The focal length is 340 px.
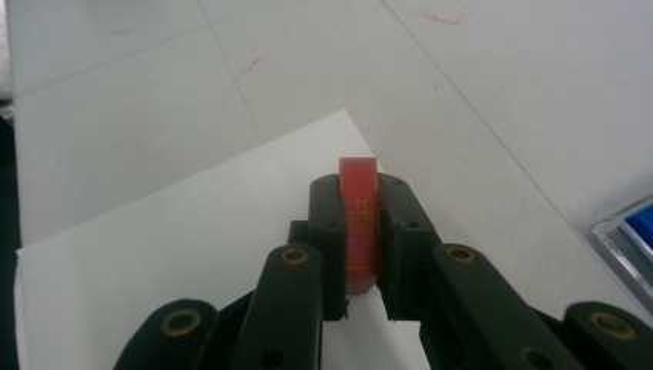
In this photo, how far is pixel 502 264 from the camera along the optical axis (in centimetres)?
12.2

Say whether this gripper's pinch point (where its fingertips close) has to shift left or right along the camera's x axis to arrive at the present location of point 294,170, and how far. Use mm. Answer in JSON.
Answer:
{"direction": "left", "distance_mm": 22}

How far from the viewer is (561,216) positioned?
128mm

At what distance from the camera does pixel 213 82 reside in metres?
0.166

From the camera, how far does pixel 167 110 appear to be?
0.527ft

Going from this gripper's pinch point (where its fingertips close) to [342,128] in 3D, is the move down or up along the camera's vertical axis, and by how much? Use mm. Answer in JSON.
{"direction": "up", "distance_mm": 32}

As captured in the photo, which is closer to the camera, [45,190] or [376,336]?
[376,336]

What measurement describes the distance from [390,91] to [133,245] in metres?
0.130

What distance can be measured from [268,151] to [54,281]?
97 mm

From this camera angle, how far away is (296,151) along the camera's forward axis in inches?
5.78

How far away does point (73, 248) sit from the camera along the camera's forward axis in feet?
0.440

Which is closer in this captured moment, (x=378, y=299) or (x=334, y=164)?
(x=378, y=299)

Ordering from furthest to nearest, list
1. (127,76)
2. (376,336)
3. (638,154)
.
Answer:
(127,76) → (638,154) → (376,336)

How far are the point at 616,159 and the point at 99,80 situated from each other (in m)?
0.243

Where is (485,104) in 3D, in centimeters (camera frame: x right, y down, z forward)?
(7.3, -3.6, 15.1)

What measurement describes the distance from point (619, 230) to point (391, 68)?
111 mm

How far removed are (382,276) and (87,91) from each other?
174 mm

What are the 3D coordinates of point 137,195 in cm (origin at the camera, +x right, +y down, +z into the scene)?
(-8.1, 0.5, 14.3)

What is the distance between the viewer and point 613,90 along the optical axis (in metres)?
0.151

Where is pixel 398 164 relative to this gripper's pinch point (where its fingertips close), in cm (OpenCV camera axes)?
(2.2, -1.5, 2.9)

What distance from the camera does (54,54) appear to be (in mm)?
181

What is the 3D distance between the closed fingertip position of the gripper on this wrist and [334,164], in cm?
3.5

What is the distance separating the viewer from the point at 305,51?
0.561 feet

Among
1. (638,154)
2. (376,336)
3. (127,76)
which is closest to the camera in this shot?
(376,336)

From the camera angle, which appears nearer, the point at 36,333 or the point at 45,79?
the point at 36,333

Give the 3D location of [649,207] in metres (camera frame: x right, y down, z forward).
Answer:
(0.107, 0.008, 0.111)

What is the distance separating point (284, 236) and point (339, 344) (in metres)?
0.044
